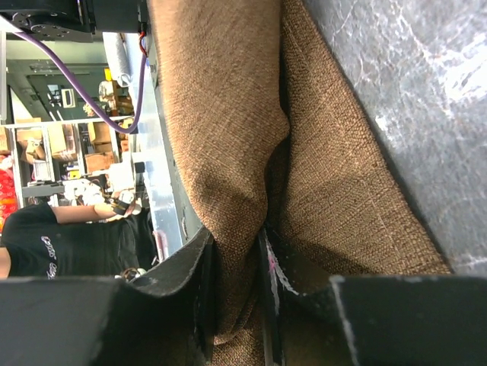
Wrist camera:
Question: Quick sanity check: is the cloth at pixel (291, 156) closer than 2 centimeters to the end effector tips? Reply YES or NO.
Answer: NO.

